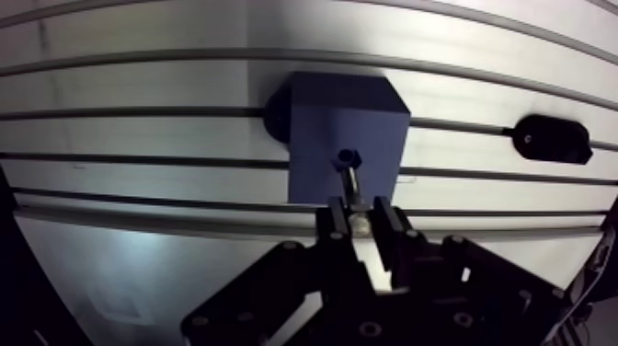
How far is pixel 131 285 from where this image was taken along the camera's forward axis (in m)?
0.404

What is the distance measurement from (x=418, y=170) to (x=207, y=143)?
0.195 meters

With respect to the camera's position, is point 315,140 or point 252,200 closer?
point 315,140

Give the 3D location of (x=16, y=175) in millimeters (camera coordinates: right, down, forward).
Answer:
(-333, -2, 323)

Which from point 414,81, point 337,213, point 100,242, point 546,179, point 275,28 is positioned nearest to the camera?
point 337,213

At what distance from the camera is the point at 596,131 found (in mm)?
281

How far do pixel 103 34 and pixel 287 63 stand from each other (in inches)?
6.13

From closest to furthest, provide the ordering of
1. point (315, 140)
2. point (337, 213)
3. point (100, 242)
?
point (337, 213) < point (315, 140) < point (100, 242)

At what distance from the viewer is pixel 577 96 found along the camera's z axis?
0.875ft

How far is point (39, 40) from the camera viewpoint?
23.9cm

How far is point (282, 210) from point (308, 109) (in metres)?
0.157

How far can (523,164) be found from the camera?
1.011 ft

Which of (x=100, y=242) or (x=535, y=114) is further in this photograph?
(x=100, y=242)

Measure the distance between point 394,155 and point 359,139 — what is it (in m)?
0.028

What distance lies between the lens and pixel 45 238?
362 millimetres

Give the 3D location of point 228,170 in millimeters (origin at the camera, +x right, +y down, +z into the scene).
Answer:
(-61, -5, 318)

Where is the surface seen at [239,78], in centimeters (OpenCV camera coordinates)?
(-4.4, -7.7, 26.8)

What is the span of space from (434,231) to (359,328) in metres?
0.310

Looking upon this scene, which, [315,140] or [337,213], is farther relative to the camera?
[315,140]

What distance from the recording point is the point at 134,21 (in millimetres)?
238

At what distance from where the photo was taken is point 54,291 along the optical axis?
0.439 m

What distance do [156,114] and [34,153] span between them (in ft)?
0.562

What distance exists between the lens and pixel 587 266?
1.286 ft
